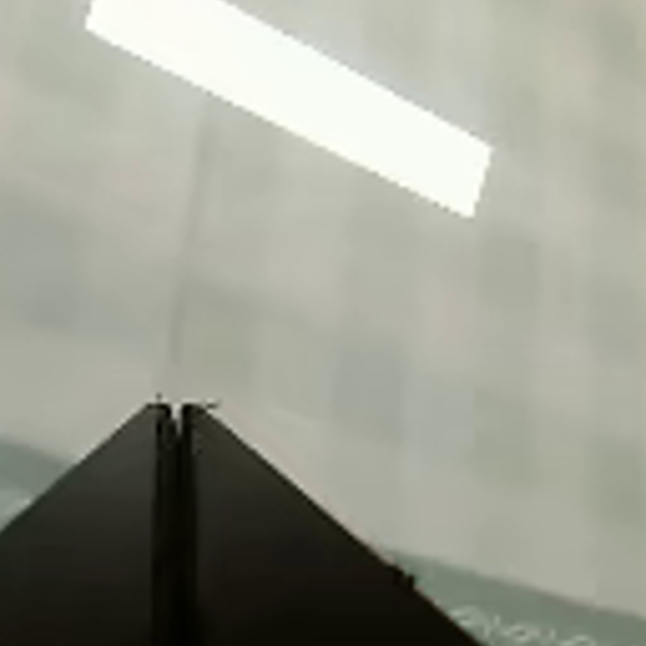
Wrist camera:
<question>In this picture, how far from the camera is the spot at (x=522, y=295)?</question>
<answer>approx. 56.8 cm</answer>
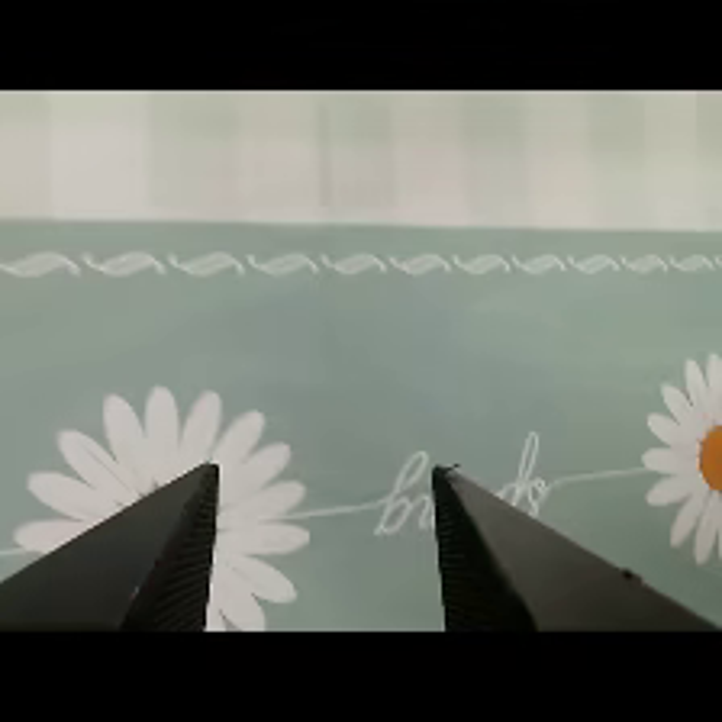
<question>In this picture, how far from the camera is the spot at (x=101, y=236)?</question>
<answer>approx. 31.7 cm</answer>
